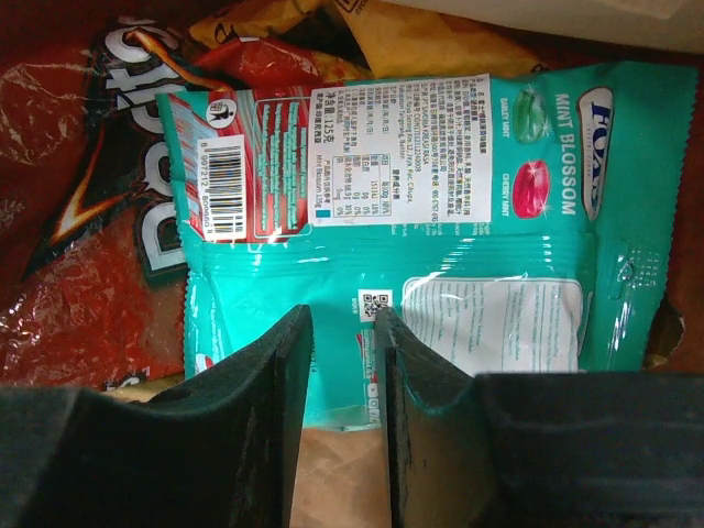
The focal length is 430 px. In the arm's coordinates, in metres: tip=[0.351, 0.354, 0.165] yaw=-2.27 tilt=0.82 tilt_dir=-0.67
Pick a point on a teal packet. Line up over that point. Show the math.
Teal packet: at (499, 209)
Spot straight below the gripper: (351, 309)
Error right in the picture ≈ 0.046 m
Error up in the picture ≈ 0.034 m
Picture right, in the arm's axes = (cos(yaw), sin(yaw)) = (cos(-2.27), sin(-2.27)) = (-0.644, -0.765)
Picture up, in the arm's axes = (-sin(yaw), cos(yaw)) = (0.765, -0.644)
Move = error right × picture right + error up × picture up = 0.046 × (-0.644, -0.765) + 0.034 × (0.765, -0.644) = (-0.004, -0.057) m
Target = tip + move = (0.351, 0.354) + (-0.004, -0.057) = (0.347, 0.297) m
Length of the move = √((-0.004)² + (-0.057)²) = 0.057 m
Lined up to begin with (within 0.02 m)? 0.057 ≥ 0.02, so no
